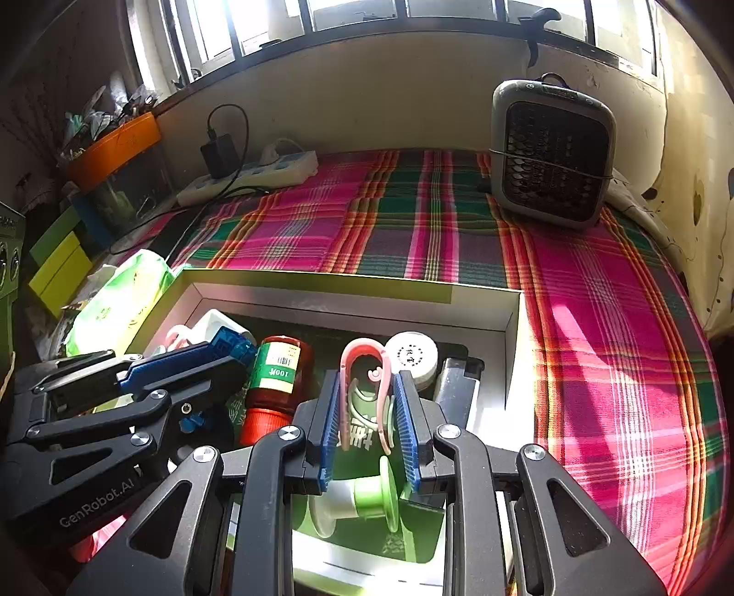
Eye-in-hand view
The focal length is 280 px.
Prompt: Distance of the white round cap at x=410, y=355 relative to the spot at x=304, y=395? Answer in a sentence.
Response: Measured point to point, the spot at x=304, y=395 and the white round cap at x=410, y=355 are 55 millimetres apart.

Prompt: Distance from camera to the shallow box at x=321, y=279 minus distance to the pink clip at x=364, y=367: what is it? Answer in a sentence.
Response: Measured from the camera, the shallow box at x=321, y=279 sits behind the pink clip at x=364, y=367 by 24 millimetres.

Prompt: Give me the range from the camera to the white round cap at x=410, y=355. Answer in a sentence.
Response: The estimated depth of the white round cap at x=410, y=355 from the camera is 134 millimetres.

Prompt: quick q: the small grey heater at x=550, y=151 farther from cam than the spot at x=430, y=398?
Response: Yes.

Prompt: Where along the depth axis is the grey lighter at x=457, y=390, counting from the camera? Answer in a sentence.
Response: The grey lighter at x=457, y=390 has a depth from the camera of 127 millimetres.

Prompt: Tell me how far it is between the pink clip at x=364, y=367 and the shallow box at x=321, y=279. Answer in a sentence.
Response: In the real scene, the pink clip at x=364, y=367 and the shallow box at x=321, y=279 are separated by 57 millimetres, point to point.

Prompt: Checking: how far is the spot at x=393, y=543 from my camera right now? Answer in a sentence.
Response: The distance between the lens and the spot at x=393, y=543 is 93 millimetres.

